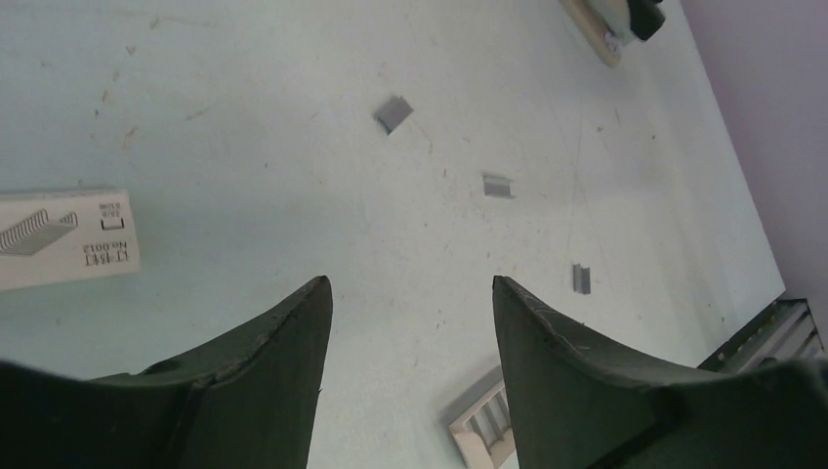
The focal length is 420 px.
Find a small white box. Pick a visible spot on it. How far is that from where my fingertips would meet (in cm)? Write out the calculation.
Where the fingertips would meet: at (411, 286), depth: about 14.9 cm
Small white box: at (67, 230), depth: about 14.8 cm
Forward = object depth - fingertip depth = 14.8 - 14.9 = -0.1 cm
Right of the fingertips: about -12.2 cm
Down from the fingertips: about -2.0 cm
Total distance = sqrt(forward^2 + right^2 + down^2) = sqrt((-0.1)^2 + (-12.2)^2 + (-2.0)^2) = 12.4 cm
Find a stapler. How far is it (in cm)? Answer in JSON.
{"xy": [613, 21], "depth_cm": 42.8}
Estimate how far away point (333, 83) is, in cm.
24.8
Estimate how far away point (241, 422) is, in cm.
7.2
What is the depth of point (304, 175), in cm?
22.3
